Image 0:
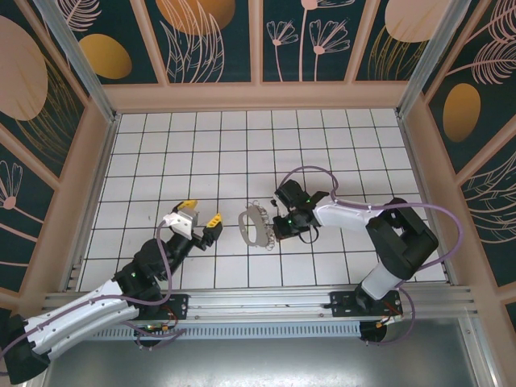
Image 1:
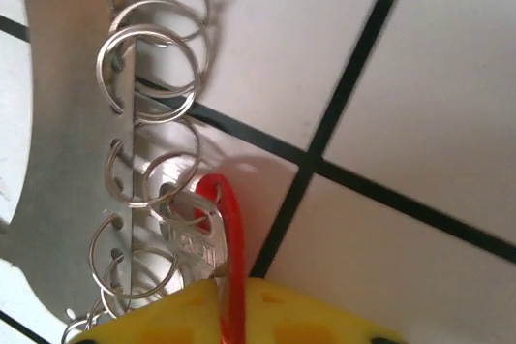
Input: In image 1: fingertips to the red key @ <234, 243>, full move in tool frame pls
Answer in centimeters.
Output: Head 0.0cm right, 1.6cm up and 0.1cm forward.
